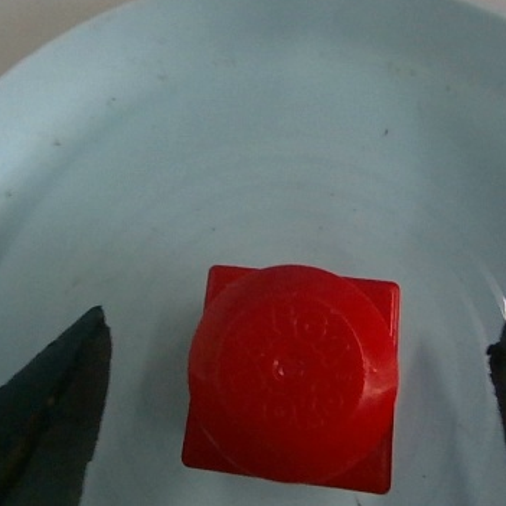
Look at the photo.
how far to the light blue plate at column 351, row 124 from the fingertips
0.059 metres
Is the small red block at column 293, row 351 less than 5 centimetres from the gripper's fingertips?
Yes
